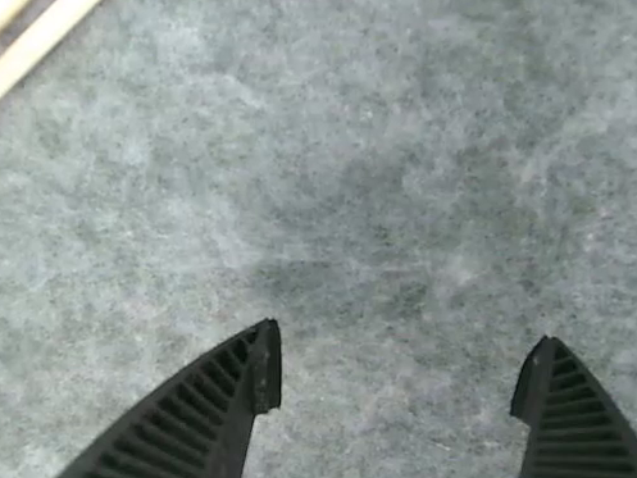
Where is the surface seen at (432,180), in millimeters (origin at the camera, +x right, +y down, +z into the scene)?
(26, -13, 131)

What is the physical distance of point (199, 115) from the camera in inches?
5.19

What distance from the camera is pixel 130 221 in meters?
0.134

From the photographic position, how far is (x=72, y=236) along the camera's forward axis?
135mm

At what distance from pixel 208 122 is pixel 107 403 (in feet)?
0.232

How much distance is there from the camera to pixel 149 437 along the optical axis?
0.299 feet

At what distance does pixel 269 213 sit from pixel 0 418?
82mm

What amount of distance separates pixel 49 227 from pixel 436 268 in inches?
3.55

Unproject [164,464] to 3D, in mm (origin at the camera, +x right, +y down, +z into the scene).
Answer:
(-23, 34, 86)

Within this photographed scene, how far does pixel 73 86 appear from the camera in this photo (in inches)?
5.21

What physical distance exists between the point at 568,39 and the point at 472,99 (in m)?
0.024

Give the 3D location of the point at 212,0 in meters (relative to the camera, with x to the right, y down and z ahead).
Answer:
(-0.024, -0.053, 0.130)

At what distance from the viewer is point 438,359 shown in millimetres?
134

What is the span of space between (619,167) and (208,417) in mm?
102

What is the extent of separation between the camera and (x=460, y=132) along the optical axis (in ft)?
0.425

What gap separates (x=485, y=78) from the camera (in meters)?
0.128

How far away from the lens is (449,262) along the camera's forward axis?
132 millimetres

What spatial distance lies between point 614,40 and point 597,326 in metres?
0.063
